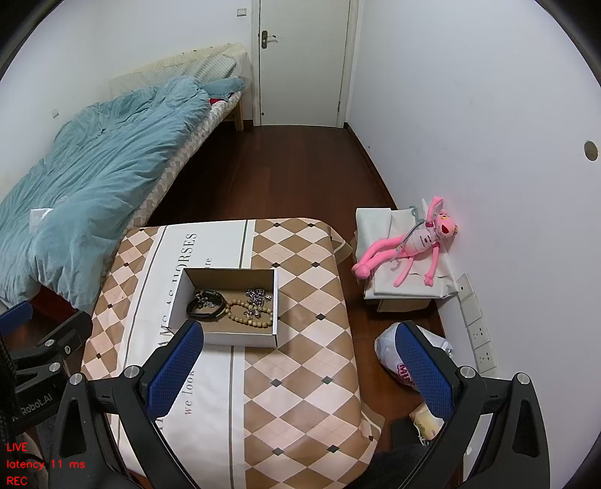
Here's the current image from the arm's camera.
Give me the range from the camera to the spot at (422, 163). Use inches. 34.5
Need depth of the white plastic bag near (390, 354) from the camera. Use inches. 26.9
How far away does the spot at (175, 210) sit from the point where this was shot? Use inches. 49.0
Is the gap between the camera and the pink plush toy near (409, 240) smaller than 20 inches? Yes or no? No.
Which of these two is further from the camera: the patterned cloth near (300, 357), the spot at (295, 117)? spot at (295, 117)
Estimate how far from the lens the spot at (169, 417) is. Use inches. 10.7
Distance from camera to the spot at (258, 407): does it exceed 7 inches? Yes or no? Yes.
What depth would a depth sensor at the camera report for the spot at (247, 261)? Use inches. 19.1
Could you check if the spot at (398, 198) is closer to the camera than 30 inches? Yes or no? No.
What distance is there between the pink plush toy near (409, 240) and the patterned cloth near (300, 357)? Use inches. 25.2
